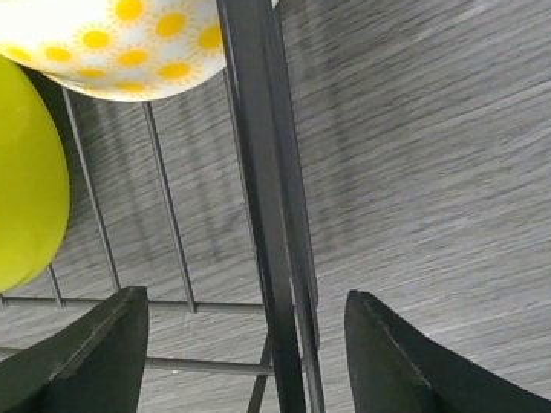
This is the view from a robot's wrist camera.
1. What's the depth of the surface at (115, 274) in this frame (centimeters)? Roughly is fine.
approximately 24 centimeters
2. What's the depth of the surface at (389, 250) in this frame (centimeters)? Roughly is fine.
approximately 21 centimeters
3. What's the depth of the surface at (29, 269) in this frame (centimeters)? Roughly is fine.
approximately 22 centimeters
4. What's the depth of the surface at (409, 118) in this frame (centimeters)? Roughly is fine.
approximately 19 centimeters
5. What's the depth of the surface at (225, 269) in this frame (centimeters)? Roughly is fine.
approximately 23 centimeters
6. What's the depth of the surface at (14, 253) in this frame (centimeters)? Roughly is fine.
approximately 20 centimeters
